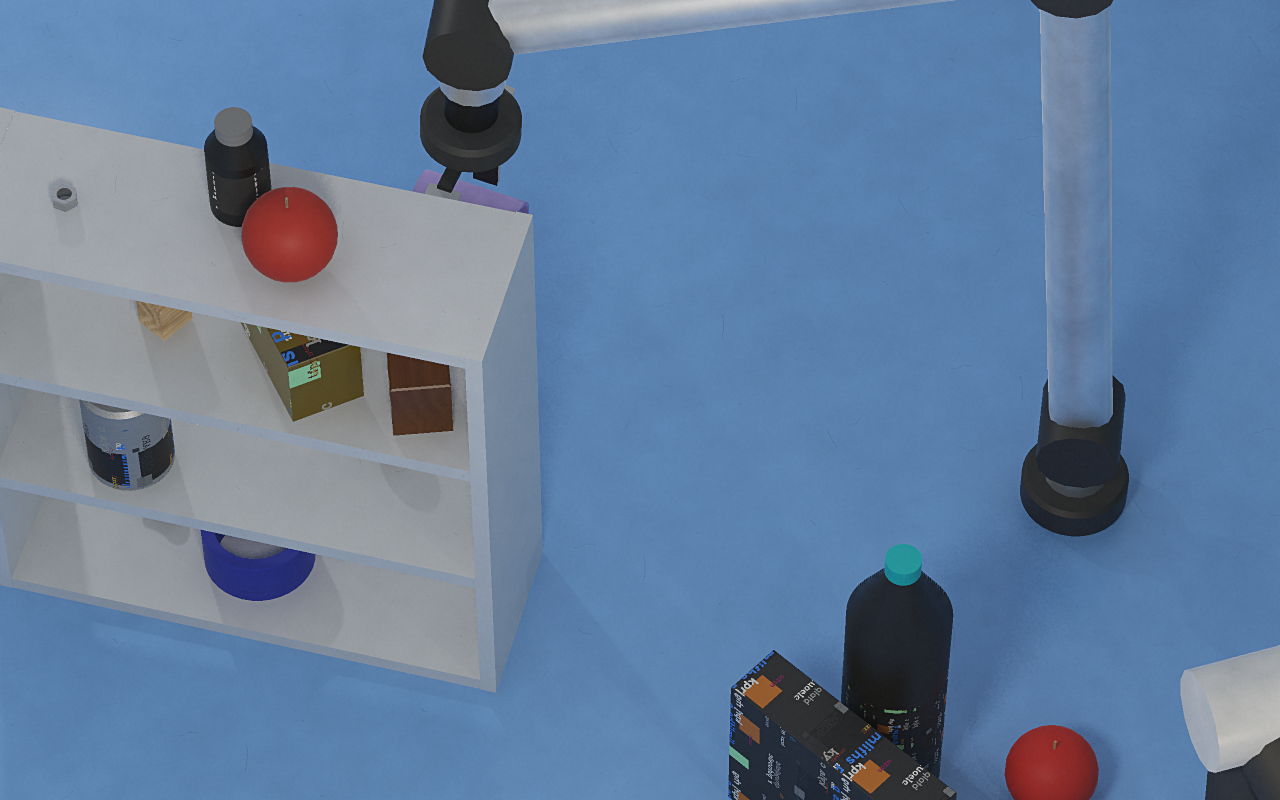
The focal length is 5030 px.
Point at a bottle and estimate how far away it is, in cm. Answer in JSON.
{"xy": [235, 165], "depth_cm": 399.6}
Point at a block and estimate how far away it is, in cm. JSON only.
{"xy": [419, 395], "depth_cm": 407.8}
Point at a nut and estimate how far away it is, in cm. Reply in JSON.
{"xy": [64, 192], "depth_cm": 407.1}
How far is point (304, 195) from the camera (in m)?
3.989
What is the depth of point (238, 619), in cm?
438.3
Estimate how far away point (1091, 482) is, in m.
4.393
